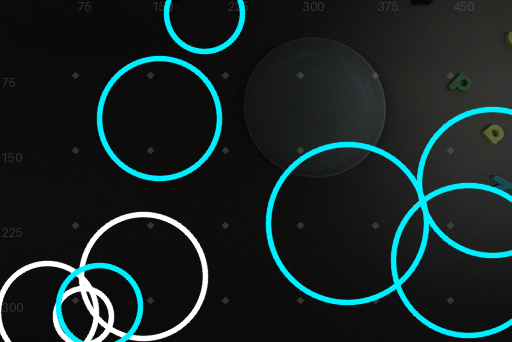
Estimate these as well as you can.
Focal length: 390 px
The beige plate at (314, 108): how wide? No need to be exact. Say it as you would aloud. Two hundred millimetres
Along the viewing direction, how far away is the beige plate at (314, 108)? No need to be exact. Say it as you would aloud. Five hundred sixty-one millimetres
